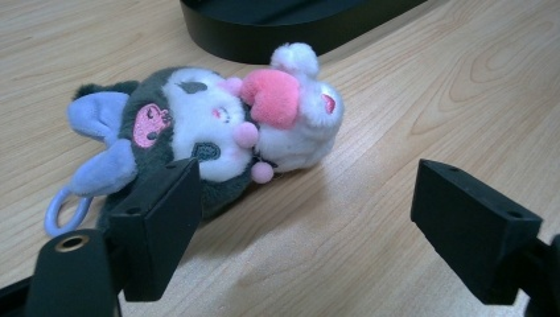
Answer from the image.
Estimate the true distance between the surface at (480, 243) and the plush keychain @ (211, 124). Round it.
around 10 cm
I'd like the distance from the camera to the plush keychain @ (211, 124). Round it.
around 12 cm
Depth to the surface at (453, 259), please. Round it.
around 7 cm
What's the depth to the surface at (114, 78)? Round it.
around 21 cm
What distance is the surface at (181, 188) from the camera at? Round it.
around 8 cm
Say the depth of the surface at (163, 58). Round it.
around 22 cm
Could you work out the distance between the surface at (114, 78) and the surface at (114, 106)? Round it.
around 10 cm
